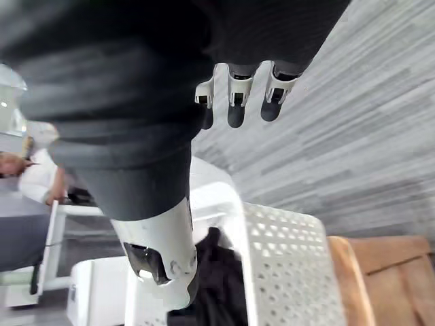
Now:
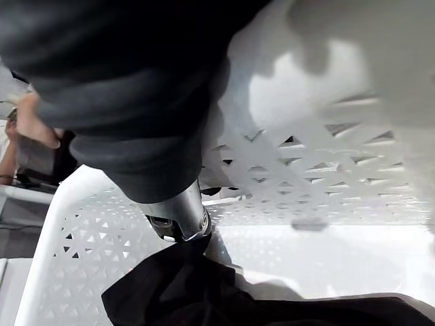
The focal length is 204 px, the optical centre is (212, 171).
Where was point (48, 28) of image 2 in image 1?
on the gripper
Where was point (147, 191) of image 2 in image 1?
on the gripper
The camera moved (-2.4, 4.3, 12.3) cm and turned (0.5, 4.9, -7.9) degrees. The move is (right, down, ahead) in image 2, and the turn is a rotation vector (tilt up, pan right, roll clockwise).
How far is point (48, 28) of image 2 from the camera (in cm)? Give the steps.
In image 1: it moves with the camera, so can't triangulate
Estimated depth ≈ 3.5 cm
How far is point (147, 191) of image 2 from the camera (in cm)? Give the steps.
In image 1: it moves with the camera, so can't triangulate
Estimated depth ≈ 7.0 cm
